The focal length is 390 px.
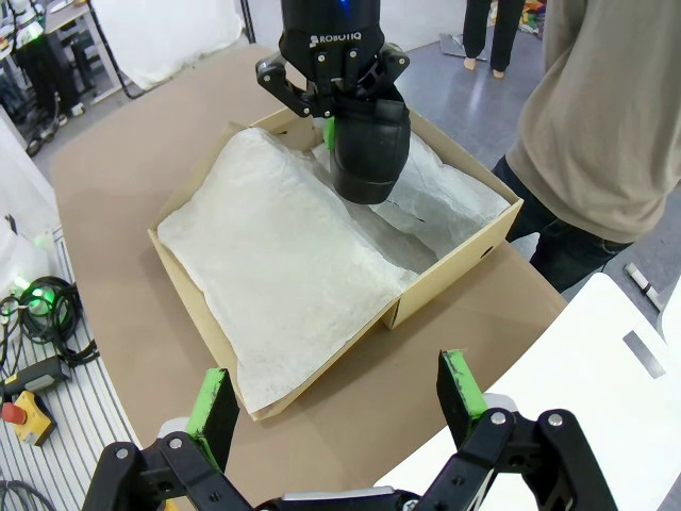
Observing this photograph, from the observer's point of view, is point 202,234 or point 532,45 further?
point 532,45

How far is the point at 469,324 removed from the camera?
49.4cm

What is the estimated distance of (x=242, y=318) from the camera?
484 millimetres

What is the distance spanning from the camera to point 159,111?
749mm

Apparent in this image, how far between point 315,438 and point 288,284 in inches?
7.40

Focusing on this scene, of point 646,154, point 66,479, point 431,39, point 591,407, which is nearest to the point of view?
point 591,407

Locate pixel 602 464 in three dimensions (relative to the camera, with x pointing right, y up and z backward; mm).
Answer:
(315, -241, -342)

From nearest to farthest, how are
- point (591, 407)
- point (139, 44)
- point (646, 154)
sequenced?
1. point (591, 407)
2. point (646, 154)
3. point (139, 44)

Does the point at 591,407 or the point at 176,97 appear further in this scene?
the point at 176,97

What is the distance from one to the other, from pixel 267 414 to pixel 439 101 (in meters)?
2.128

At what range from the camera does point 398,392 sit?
0.455 m

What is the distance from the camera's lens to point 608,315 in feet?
1.221

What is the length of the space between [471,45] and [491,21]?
2.199ft

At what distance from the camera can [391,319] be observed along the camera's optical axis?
1.536ft

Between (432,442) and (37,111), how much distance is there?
3.541 metres

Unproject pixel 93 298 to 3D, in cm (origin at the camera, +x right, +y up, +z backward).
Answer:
(-39.9, -5.5, -52.9)

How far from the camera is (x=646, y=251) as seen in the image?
149.5cm

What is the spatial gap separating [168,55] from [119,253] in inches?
93.44

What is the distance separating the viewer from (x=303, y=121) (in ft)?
1.855

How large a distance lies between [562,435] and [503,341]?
1.423 ft

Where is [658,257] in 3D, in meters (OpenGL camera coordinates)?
(1.599, 0.037, -1.475)

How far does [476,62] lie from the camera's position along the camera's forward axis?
233.4cm

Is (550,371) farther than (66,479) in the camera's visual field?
No
